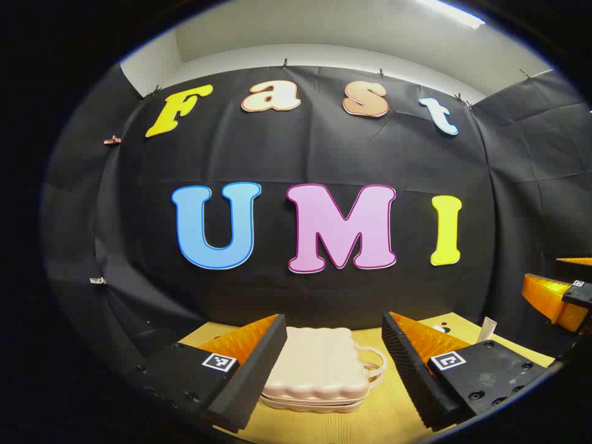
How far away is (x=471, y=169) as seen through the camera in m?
0.644

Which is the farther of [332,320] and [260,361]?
[332,320]

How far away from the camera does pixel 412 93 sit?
28.91 inches

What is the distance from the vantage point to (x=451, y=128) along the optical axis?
2.298 feet

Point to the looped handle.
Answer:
(373, 367)

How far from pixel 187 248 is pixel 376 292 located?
713 millimetres

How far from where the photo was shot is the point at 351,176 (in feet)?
2.158

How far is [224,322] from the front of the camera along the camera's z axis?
735 millimetres

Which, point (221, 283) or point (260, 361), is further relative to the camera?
point (221, 283)

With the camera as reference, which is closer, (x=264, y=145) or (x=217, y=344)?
(x=217, y=344)

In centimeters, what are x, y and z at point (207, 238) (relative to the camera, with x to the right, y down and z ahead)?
(-32.4, 6.3, 67.4)

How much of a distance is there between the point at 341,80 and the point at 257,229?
0.889 meters

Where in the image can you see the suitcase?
(316, 369)

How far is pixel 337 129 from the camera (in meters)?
0.683

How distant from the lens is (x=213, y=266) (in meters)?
0.655

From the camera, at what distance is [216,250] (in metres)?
0.654

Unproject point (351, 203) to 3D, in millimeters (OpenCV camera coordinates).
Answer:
(183, -70, 650)

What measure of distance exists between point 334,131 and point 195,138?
1.938 feet

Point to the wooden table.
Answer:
[396, 413]

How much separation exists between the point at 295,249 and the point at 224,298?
363 millimetres
